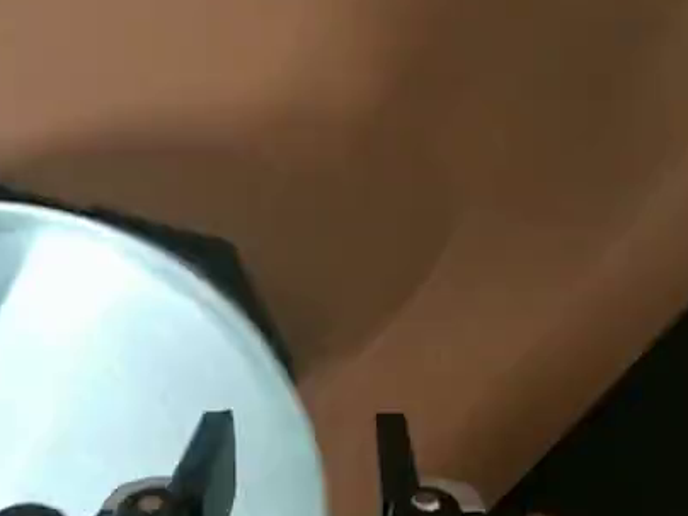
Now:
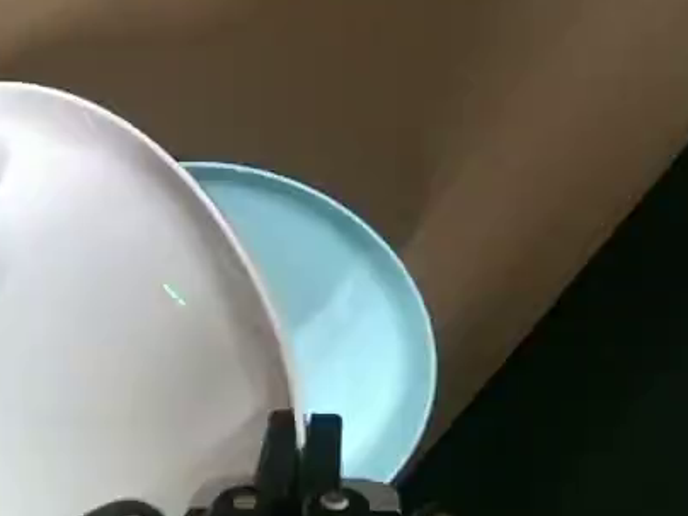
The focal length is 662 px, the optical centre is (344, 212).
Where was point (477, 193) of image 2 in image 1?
[472, 265]
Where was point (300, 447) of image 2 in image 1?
on the gripper
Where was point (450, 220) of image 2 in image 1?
[437, 295]
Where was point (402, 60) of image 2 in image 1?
[342, 100]
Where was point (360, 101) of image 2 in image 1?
[288, 148]
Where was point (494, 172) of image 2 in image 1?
[493, 242]
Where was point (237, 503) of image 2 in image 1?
on the gripper
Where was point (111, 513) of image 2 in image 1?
on the gripper
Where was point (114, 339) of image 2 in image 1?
out of view
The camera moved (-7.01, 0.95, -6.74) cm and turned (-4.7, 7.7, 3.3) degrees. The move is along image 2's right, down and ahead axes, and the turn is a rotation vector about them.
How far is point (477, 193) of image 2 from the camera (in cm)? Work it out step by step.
Match in image 1: (472, 265)
Lens distortion: small
Without the rotation = (472, 265) rotated by (4.7, -7.7, -3.3) degrees = (383, 205)
Shift in x = 383 − 477 = -94 px
Pixels from centre = 383 − 344 = 39 px
Depth = (focal length × move right − pixels from centre × move ahead) ÷ shift = (662 × (-7.01) − 39 × (-6.74)) ÷ (-94) = (-4640.62 − (-262.86)) ÷ (-94) = -4377.76 ÷ (-94) = 46.6 cm
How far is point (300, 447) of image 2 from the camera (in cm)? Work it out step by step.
Match in image 1: it moves with the camera, so can't triangulate
Estimated depth ≈ 13.1 cm
